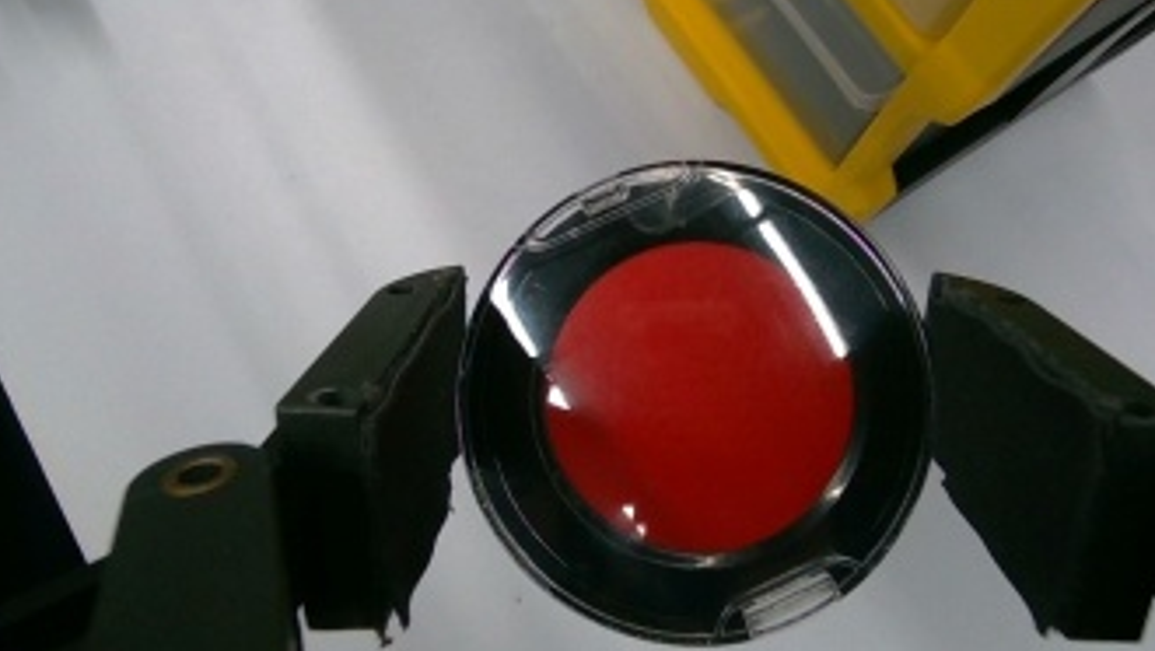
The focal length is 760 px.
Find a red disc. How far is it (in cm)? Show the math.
Position in the image: (698, 407)
Edge pixels: (698, 243), (698, 551)
Size in the image = 551 − 243 = 308 px
Actual size ≈ 3.3 cm
Depth = focal length × actual size / size in the image = 760 × 3.3 / 308 = 8.1 cm
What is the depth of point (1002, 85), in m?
0.183
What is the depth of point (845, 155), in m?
0.270
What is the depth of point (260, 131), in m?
0.318
